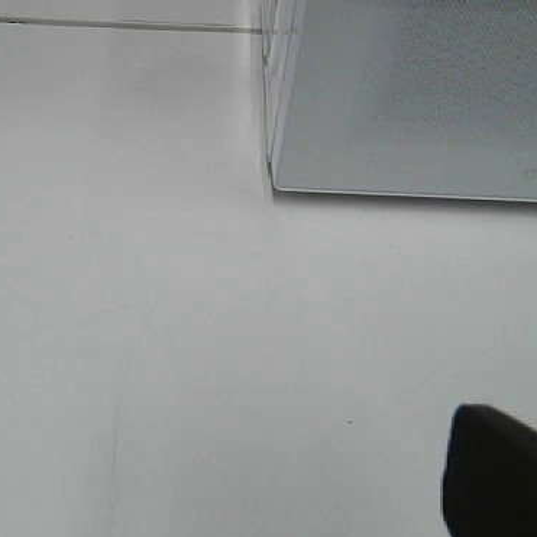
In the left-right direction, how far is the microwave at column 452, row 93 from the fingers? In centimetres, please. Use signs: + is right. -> 18.7
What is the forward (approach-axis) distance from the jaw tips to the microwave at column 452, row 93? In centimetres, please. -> 37.4
